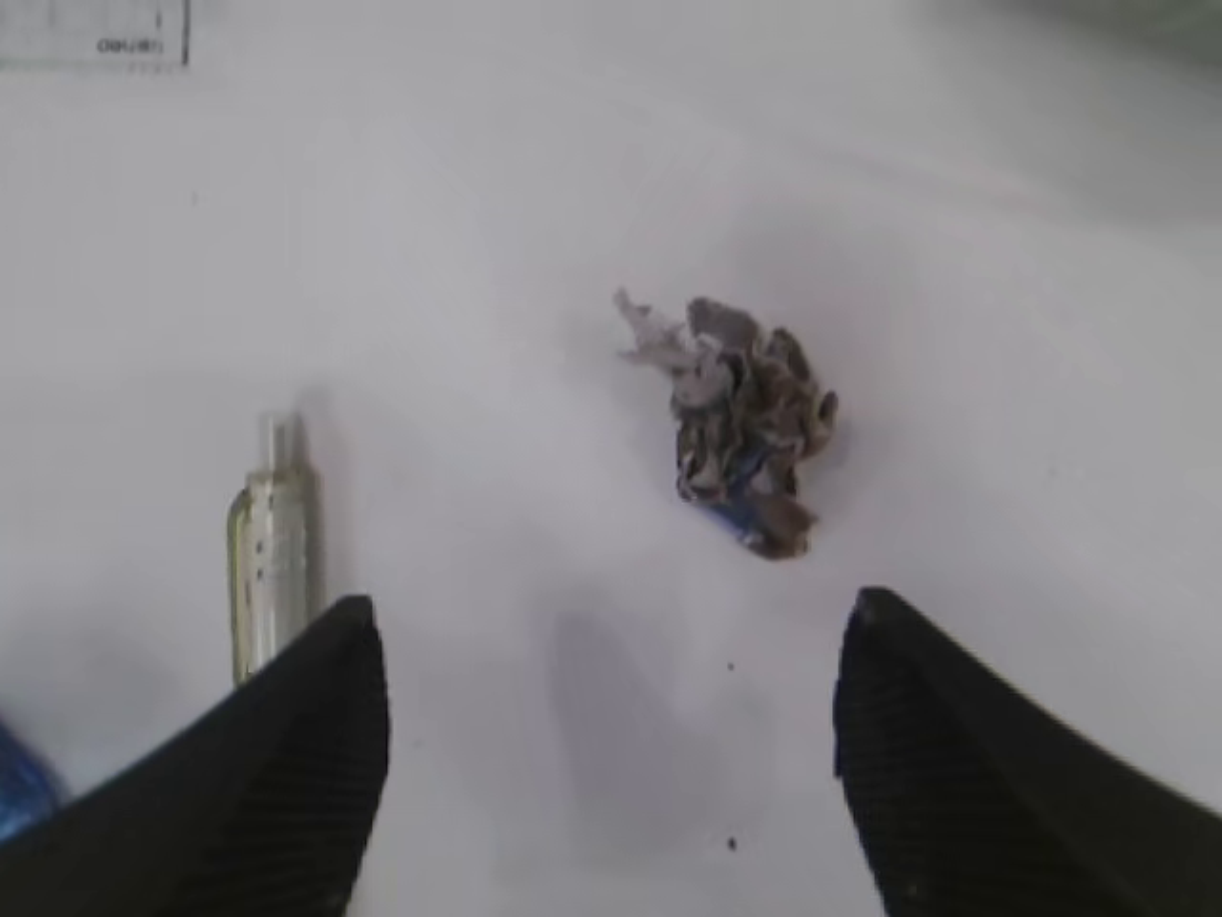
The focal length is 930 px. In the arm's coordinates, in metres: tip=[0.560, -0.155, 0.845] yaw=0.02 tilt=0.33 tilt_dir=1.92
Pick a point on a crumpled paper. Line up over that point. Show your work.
Crumpled paper: pixel (743, 419)
Spot straight below the gripper: (633, 520)
Offset right in the picture: about 0.020 m
Offset up in the picture: about 0.022 m
Picture right, in the arm's axes = (cos(yaw), sin(yaw)) = (cos(0.02), sin(0.02)) = (1.000, 0.020)
Picture up, in the arm's axes = (-sin(yaw), cos(yaw)) = (-0.020, 1.000)
Move = offset right * picture right + offset up * picture up = 0.020 * (1.000, 0.020) + 0.022 * (-0.020, 1.000) = (0.020, 0.022) m
New position = tip + move = (0.560, -0.155) + (0.020, 0.022) = (0.580, -0.133) m
Distance to move = sqrt(0.020^2 + 0.022^2) = 0.030 m
Lined up before moving (within 0.02 m)? 0.030 >= 0.02, so no
